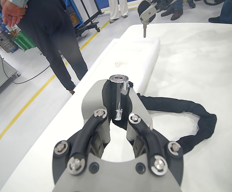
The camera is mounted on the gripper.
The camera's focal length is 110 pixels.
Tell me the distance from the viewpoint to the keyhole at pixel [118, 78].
~0.116m
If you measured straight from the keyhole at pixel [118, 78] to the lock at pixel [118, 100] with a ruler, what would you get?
~0.024m
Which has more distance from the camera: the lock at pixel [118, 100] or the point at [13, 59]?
the point at [13, 59]
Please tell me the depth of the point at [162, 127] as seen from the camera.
~0.249m
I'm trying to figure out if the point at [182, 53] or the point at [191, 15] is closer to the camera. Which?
the point at [182, 53]
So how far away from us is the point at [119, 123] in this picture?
~0.123m
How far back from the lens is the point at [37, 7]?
~0.582m
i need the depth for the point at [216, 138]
~0.204m
